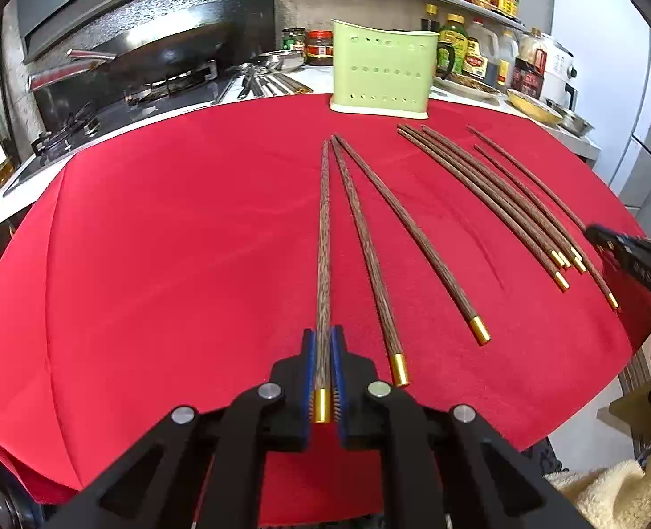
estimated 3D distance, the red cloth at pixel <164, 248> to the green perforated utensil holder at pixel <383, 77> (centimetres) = 32.3
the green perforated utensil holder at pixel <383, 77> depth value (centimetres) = 29.2
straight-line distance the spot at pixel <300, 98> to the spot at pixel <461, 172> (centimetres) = 27.9
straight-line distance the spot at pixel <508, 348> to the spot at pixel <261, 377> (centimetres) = 13.5
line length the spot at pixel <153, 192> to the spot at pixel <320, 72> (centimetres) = 55.6
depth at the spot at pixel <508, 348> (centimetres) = 12.6
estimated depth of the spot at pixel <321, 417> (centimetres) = 10.2
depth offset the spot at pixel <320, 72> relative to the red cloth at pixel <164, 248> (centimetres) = 39.2
